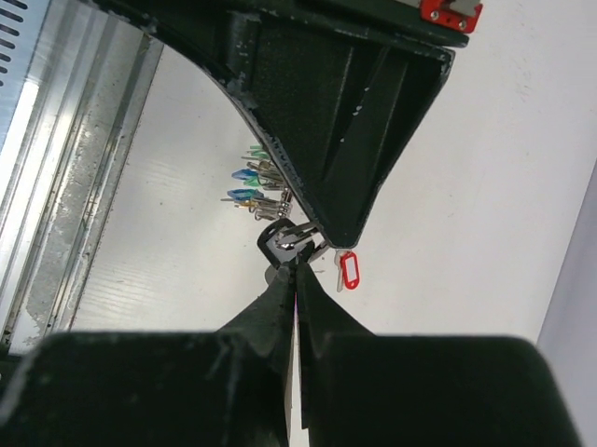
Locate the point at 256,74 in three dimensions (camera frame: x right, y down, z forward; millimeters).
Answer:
(-12, -42, 101)

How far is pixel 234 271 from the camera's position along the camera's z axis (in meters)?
0.39

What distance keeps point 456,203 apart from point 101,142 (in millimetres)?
442

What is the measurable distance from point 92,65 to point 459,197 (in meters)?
0.46

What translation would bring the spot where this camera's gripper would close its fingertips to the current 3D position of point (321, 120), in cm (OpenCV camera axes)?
(0.8, -5.2, -3.3)

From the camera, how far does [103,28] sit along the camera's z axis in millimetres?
317

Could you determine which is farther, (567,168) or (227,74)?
(567,168)

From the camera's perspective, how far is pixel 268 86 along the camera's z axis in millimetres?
105

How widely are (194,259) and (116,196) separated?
0.10 m

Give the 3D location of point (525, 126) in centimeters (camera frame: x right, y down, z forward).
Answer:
(34.3, -15.2, 54.7)

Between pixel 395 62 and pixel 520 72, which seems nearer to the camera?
pixel 395 62

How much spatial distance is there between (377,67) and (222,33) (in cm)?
4.6

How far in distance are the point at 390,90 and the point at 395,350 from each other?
0.10 metres

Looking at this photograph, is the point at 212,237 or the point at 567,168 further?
the point at 567,168

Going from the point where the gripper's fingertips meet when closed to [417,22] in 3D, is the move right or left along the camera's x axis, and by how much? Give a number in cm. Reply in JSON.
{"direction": "right", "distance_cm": 3.2}

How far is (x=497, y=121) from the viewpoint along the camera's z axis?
0.52 meters

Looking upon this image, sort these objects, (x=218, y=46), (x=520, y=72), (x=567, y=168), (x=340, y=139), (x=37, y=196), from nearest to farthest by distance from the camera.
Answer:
(x=218, y=46)
(x=340, y=139)
(x=37, y=196)
(x=520, y=72)
(x=567, y=168)

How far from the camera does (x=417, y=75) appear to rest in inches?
4.42

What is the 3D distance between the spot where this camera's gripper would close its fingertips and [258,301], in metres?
0.05

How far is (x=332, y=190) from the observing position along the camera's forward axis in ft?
0.44

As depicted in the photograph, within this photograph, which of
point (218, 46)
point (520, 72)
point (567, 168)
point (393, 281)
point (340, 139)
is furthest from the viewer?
point (567, 168)

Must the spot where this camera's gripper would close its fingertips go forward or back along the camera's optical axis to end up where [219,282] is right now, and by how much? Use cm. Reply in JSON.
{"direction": "forward", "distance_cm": 23.6}

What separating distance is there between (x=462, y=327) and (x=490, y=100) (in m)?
0.34

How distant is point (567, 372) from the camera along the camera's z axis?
0.59 m

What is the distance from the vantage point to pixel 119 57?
0.33 metres

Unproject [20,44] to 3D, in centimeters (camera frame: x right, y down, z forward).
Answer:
(-23.1, -15.0, 29.7)

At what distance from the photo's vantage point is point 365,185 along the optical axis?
5.42 inches
